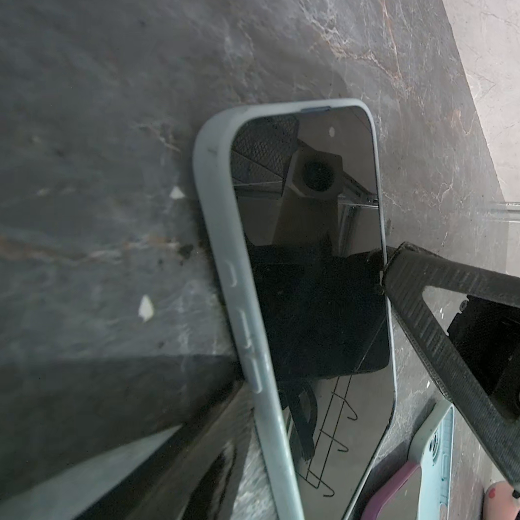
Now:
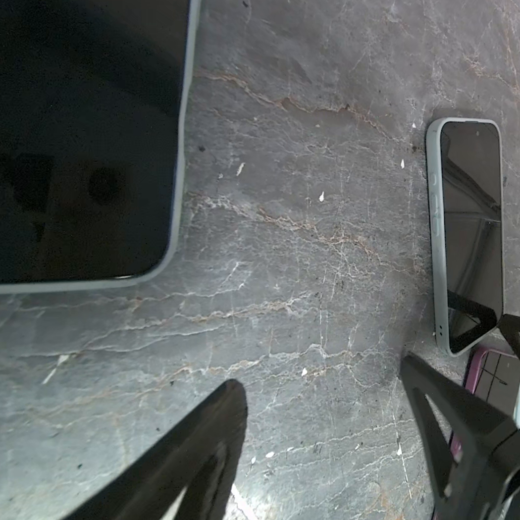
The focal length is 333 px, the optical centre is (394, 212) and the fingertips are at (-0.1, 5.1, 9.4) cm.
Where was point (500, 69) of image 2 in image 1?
[374, 45]
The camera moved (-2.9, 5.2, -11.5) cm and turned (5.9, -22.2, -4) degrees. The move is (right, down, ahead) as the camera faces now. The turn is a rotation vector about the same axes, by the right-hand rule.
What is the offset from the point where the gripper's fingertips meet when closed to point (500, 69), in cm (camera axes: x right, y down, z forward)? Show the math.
Match in image 1: (374, 45)
Lens distortion: small
Without the rotation = (374, 45) rotated by (-5.9, 22.2, 4) degrees = (516, 81)
Disparity in x = 516 − 500 = 16 px
Pixels from centre = 516 − 394 = 122 px
Depth = (focal length × move right − pixels from centre × move ahead) / disparity = (333 × (-2.9) − 122 × (-11.5)) / 16 = (-965.7 − (-1403)) / 16 = 437.3 / 16 = 27.3 cm
Right of the camera ≈ 8.7 cm
Down from the camera ≈ -10.9 cm
From the fingertips = (right, down, depth) − fingertips = (8.7, -10.9, 27.3) − (-0.1, 5.1, 9.4) = (8.8, -16.0, 17.9) cm
Is that point where the fingertips would close? no
